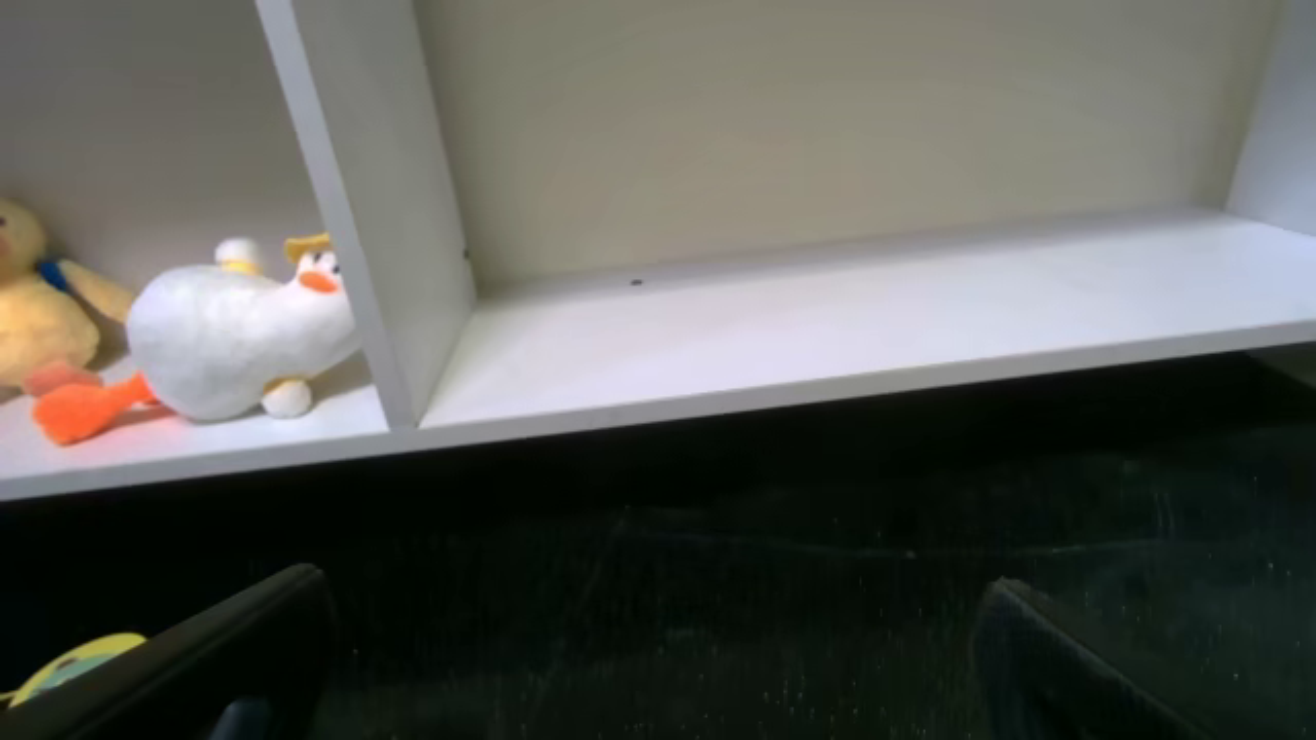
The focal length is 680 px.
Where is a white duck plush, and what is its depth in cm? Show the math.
Position in the image: (235, 336)
Endpoints: (183, 268), (201, 421)
Span in the image = sqrt((201 - 183)^2 + (421 - 268)^2) = 154 px
Real span: about 7.5 cm
Depth = focal length * real span / span in the image = 680 * 7.5 / 154 = 33.1 cm
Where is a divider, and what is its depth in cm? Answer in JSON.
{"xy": [344, 42], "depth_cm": 28.3}
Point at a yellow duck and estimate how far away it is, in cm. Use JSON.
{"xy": [48, 329], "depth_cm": 38.0}
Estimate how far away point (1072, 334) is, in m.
0.330
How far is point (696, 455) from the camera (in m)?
0.425
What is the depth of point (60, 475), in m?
0.305
